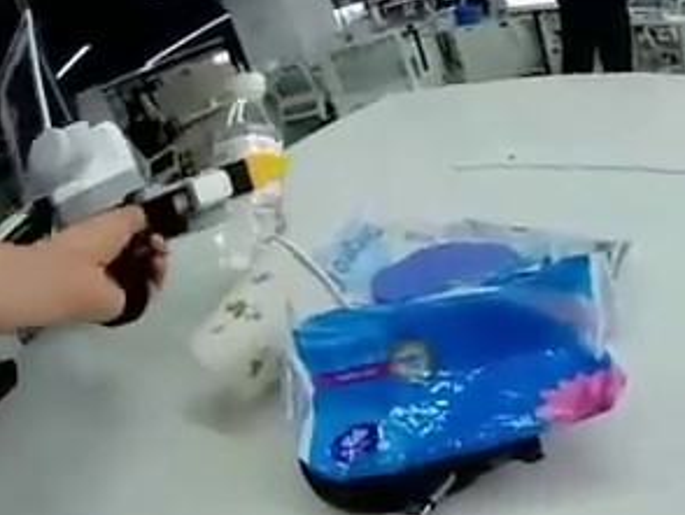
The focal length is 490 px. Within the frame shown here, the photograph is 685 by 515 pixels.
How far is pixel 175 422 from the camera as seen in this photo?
0.29 m

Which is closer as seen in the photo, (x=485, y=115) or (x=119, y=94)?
(x=485, y=115)

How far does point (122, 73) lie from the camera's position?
5236mm

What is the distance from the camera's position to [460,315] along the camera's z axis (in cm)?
19.9

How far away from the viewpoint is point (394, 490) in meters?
0.18

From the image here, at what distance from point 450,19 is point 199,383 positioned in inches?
187.24

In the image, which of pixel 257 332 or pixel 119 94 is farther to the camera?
pixel 119 94

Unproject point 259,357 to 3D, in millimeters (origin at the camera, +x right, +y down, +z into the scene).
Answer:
(-45, 53, 259)

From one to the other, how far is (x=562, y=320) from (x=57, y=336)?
0.58 meters

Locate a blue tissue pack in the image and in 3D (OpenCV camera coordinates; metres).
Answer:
(455, 376), at (0.046, 0.048, 0.193)

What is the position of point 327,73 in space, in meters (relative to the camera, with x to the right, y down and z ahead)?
(-0.109, -1.224, 3.078)

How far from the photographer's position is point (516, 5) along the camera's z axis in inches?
115.40

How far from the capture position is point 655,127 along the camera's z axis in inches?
20.02

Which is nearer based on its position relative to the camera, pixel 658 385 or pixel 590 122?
pixel 658 385

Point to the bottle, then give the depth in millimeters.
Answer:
(250, 122), 397 millimeters

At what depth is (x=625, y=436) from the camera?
6.81 inches

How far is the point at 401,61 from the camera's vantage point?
272.5 cm

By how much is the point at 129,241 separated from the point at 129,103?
580.1 centimetres

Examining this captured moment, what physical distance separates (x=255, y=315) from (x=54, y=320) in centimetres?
13.6
